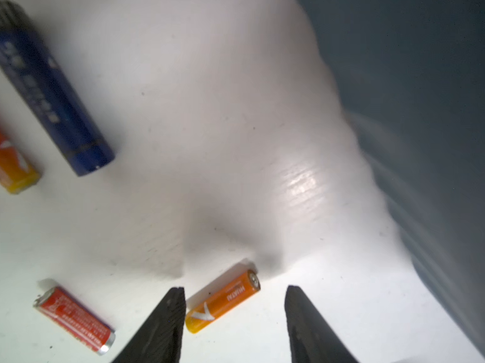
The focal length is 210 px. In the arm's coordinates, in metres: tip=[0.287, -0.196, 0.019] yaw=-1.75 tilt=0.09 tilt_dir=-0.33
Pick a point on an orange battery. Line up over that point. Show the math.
Orange battery: at (222, 301)
Spot straight below the gripper: (238, 285)
Error right in the image ≈ -0.008 m
Error up in the image ≈ -0.008 m
Image right, in the arm's axes = (cos(yaw), sin(yaw)) = (cos(-1.75), sin(-1.75)) = (-0.178, -0.984)
Image up, in the arm's axes = (-sin(yaw), cos(yaw)) = (0.984, -0.178)
Move = error right · image right + error up · image up = -0.008 · (-0.178, -0.984) + (-0.008) · (0.984, -0.178) = (-0.006, 0.009) m
Target = tip + move = (0.287, -0.196) + (-0.006, 0.009) = (0.281, -0.187) m
Distance to move = √((-0.006)² + 0.009²) = 0.011 m
Lined up already (within 0.02 m)? 0.011 < 0.02, so yes
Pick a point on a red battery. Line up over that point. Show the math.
Red battery: at (75, 318)
Spot straight below the gripper: (238, 285)
Error right in the image ≈ -0.081 m
Error up in the image ≈ -0.017 m
Image right, in the arm's axes = (cos(yaw), sin(yaw)) = (cos(-1.75), sin(-1.75)) = (-0.178, -0.984)
Image up, in the arm's axes = (-sin(yaw), cos(yaw)) = (0.984, -0.178)
Move = error right · image right + error up · image up = -0.081 · (-0.178, -0.984) + (-0.017) · (0.984, -0.178) = (-0.002, 0.083) m
Target = tip + move = (0.287, -0.196) + (-0.002, 0.083) = (0.285, -0.113) m
Distance to move = √((-0.002)² + 0.083²) = 0.083 m
Lined up already (within 0.02 m)? 0.083 ≥ 0.02, so no
